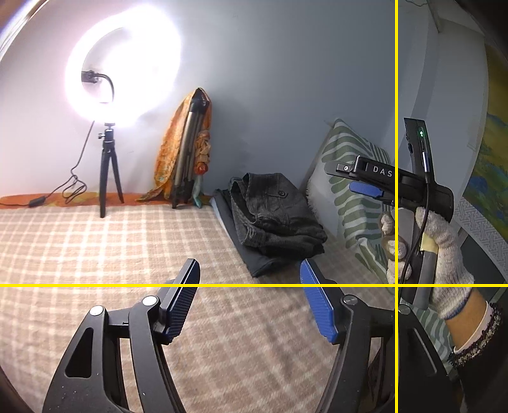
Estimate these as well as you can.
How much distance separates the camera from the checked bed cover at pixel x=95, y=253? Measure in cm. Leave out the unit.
27.6
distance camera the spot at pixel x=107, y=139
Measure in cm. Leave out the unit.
32.3
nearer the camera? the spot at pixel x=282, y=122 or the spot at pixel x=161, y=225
spot at pixel x=161, y=225
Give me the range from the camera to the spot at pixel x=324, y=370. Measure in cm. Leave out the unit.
22.3
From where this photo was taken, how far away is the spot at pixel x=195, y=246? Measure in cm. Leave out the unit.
39.8
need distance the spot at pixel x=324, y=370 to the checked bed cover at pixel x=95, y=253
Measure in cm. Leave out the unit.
45.5
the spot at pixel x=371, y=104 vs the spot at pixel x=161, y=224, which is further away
spot at pixel x=371, y=104
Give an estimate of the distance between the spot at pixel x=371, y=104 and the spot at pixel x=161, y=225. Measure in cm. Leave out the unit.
97.0
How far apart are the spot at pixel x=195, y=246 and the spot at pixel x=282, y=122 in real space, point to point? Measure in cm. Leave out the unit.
47.3
